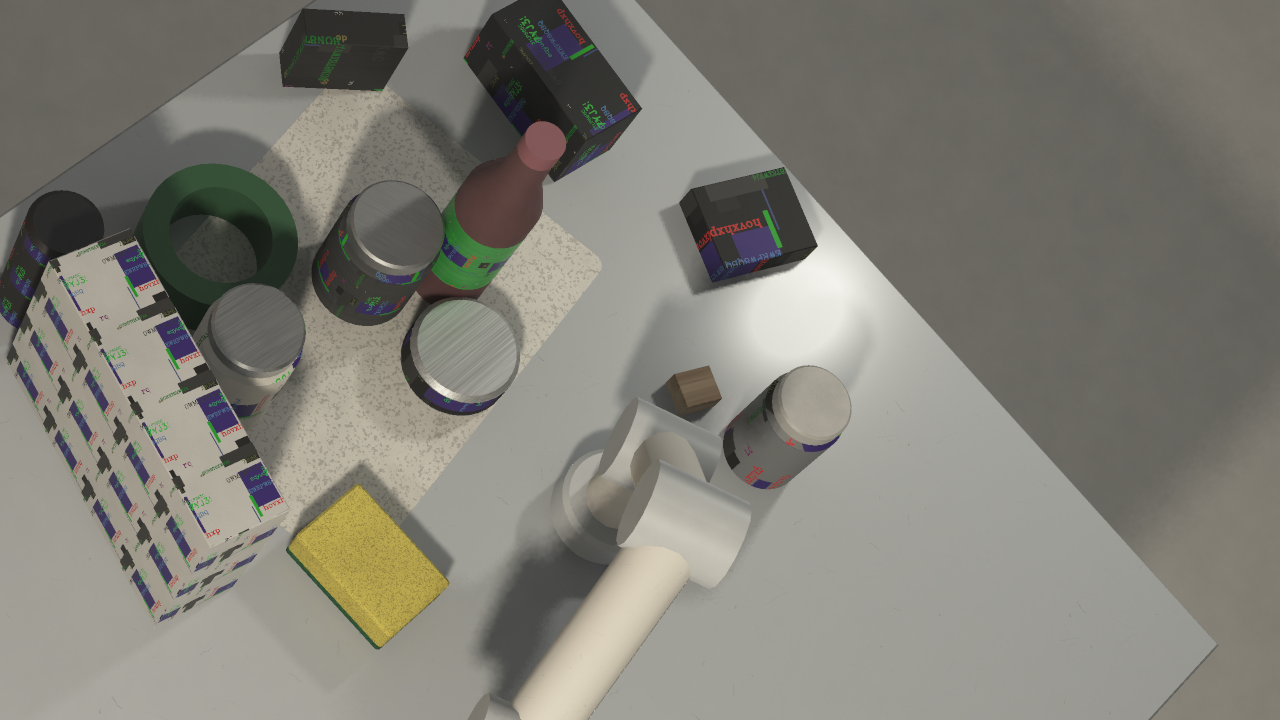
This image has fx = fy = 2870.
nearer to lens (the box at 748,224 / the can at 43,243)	can
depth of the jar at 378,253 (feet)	6.7
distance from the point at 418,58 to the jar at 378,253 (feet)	0.8
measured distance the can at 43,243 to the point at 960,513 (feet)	2.5
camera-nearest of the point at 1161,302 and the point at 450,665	point at 450,665
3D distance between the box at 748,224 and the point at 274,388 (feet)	1.5
